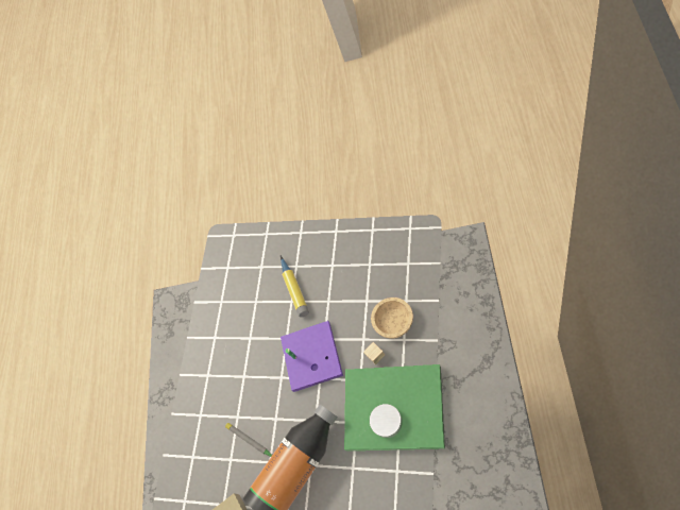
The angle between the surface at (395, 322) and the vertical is 90°.
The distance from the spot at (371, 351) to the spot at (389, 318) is 6 cm.
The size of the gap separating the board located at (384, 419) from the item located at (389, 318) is 4 cm.
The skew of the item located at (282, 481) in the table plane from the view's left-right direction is 54°.
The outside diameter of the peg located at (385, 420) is 4 cm.
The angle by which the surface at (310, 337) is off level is 0°.
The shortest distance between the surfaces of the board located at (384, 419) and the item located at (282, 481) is 1 cm.
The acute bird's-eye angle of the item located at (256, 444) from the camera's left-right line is 33°.
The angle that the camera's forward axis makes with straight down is 30°.
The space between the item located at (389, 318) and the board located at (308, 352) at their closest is 6 cm.
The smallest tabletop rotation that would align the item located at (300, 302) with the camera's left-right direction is 68°.
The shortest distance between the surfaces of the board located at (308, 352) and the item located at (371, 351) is 4 cm.
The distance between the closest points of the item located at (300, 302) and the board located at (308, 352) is 2 cm.
